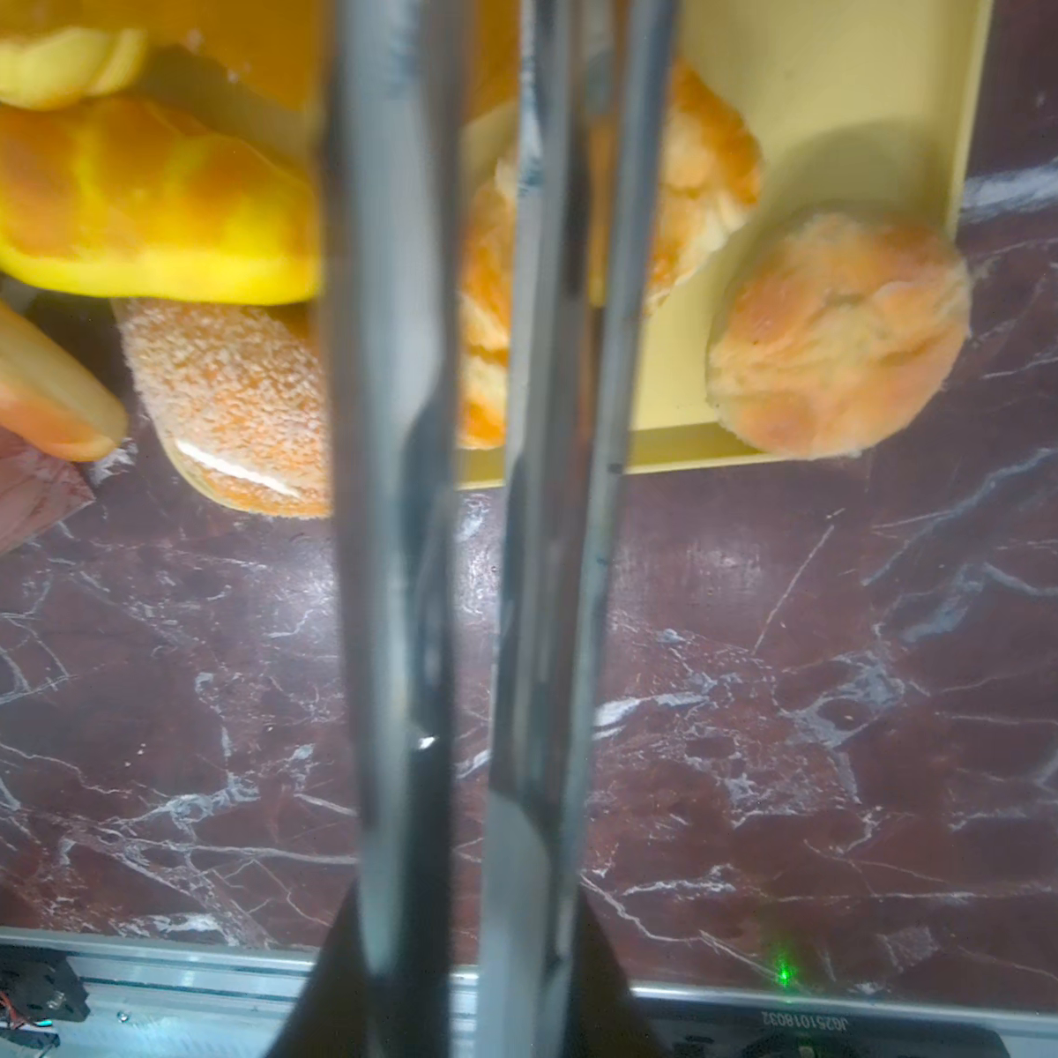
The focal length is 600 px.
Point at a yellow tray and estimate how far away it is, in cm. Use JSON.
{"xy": [847, 78], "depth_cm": 16.5}
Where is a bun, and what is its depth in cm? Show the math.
Position in the image: (836, 343)
Endpoints: (737, 286), (940, 384)
Size in pixels = sqrt((940 - 737)^2 + (384 - 286)^2) = 225 px
Actual size: about 6.1 cm
Depth = focal length * actual size / size in pixels = 600 * 6.1 / 225 = 16.3 cm
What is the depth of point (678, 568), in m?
0.241
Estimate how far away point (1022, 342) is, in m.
0.189
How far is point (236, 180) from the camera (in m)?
0.167
